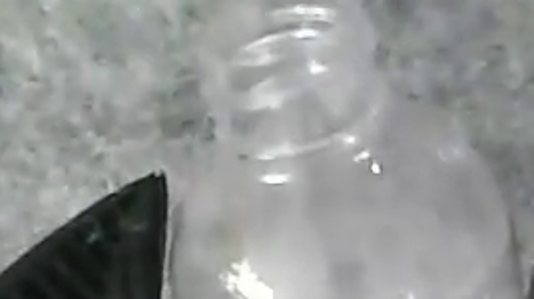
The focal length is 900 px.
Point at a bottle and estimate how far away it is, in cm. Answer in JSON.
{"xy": [323, 260], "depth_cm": 12.5}
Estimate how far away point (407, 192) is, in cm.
12.1
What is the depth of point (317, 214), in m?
0.12
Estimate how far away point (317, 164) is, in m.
0.12
